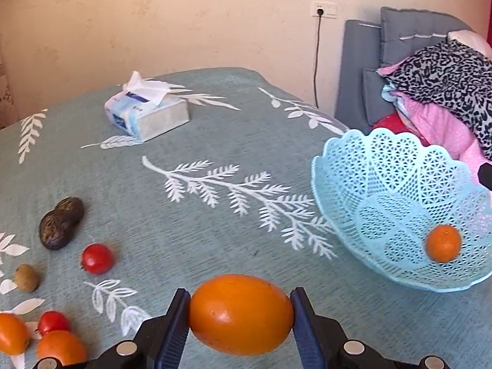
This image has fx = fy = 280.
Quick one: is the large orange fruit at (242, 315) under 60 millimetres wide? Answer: yes
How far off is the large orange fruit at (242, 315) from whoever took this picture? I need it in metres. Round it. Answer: Its depth is about 0.10 metres.
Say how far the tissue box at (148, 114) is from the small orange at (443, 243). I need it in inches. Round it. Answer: It's about 16 inches.
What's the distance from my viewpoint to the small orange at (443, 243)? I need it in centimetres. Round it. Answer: The camera is 21 centimetres from the small orange at (443, 243).
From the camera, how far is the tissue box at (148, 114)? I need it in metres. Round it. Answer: Its depth is about 0.37 metres.
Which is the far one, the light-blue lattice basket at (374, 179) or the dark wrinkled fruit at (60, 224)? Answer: I'd go with the light-blue lattice basket.
